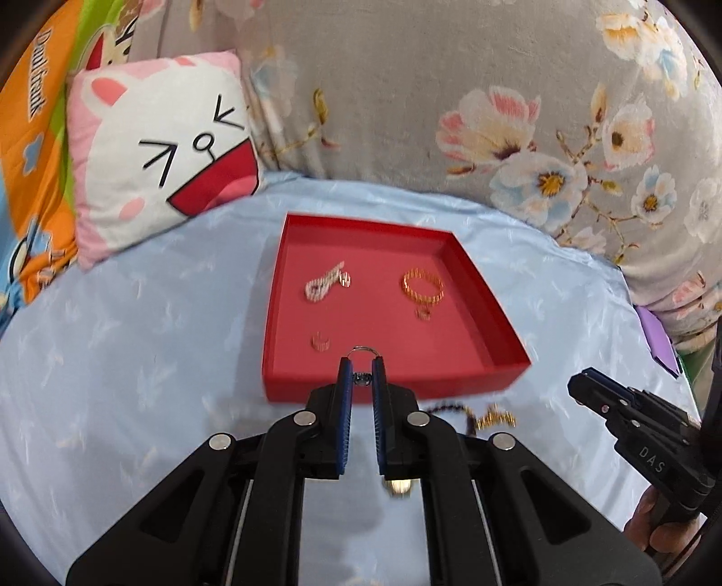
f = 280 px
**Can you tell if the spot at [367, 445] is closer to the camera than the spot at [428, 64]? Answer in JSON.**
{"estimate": true}

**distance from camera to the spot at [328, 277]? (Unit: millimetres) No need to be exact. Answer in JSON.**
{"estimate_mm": 321}

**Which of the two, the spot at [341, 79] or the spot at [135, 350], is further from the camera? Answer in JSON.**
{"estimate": "spot at [341, 79]"}

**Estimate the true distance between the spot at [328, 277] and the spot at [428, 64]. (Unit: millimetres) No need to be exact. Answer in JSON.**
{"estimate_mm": 387}

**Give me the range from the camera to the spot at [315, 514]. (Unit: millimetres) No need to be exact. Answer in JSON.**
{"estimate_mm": 148}

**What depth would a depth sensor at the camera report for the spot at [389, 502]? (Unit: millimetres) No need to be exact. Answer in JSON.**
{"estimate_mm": 164}

